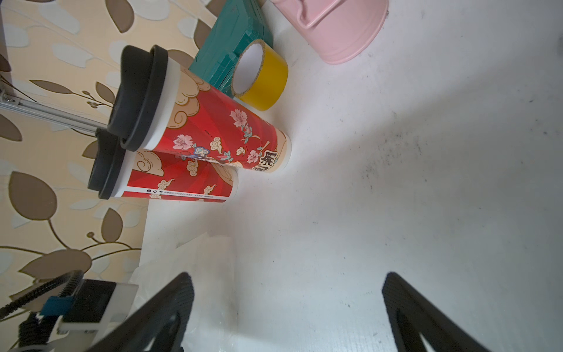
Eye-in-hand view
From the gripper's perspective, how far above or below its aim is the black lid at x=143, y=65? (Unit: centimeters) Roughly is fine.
9 cm up
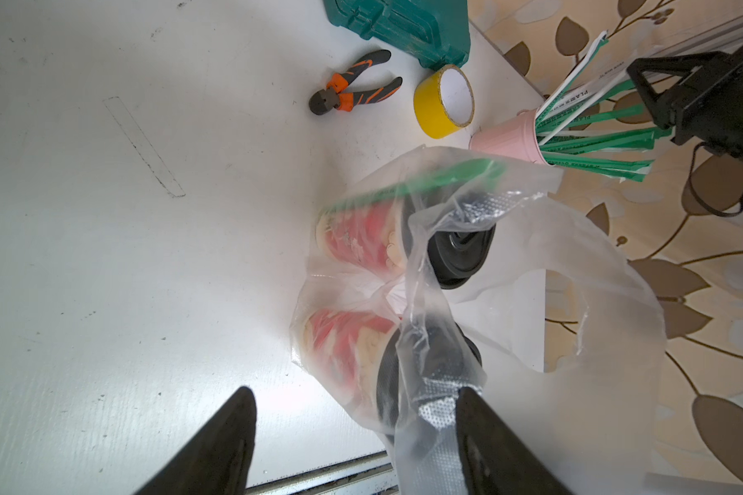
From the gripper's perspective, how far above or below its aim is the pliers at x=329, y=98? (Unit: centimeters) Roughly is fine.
8 cm up
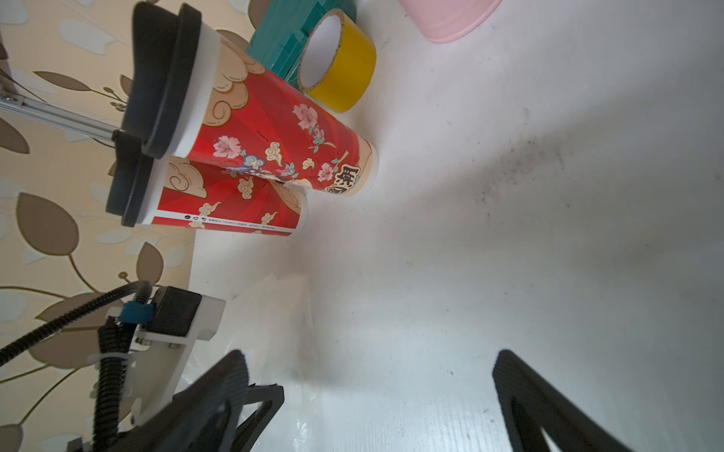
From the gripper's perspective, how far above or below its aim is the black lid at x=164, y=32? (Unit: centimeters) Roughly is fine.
11 cm up
